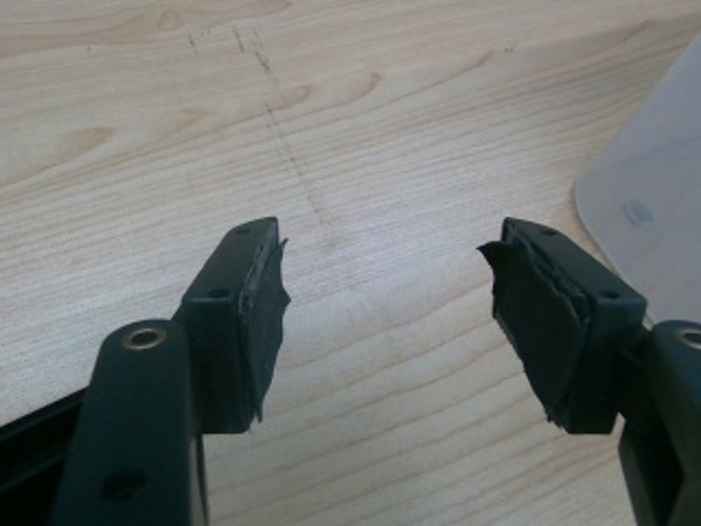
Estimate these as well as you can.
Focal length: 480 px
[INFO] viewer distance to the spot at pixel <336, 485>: 13.7 centimeters
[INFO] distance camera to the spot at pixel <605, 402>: 8.1 centimeters
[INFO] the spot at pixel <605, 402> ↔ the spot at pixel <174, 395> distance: 7.0 centimeters
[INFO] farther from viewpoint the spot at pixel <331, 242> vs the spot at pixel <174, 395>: the spot at pixel <331, 242>
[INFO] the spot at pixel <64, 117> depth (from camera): 18.6 centimeters
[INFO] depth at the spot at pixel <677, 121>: 14.7 centimeters
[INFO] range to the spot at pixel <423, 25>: 24.0 centimeters
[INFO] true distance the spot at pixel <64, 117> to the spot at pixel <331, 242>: 11.7 centimeters
